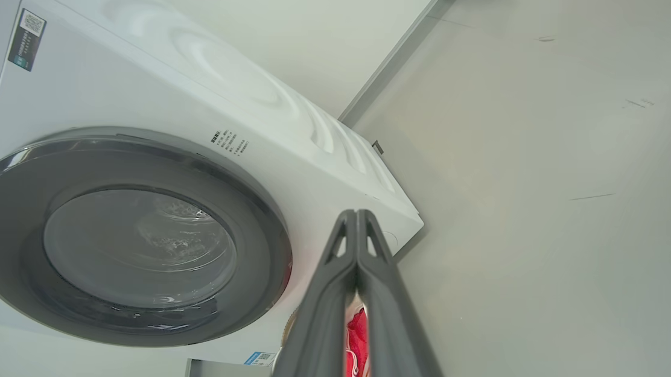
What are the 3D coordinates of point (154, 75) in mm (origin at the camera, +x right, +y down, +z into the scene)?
(-172, -108, 283)

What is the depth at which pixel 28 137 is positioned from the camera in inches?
11.36

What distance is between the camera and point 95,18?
0.938ft

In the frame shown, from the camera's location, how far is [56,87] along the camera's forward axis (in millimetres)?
273

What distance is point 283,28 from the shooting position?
735mm

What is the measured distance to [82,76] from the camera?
10.72 inches

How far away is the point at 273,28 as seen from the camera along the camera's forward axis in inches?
28.71

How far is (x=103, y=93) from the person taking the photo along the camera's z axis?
0.283 m

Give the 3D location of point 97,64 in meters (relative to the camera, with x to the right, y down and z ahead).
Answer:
(-0.217, -0.114, 0.270)

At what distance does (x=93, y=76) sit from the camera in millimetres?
274

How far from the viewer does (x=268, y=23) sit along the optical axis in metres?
0.722
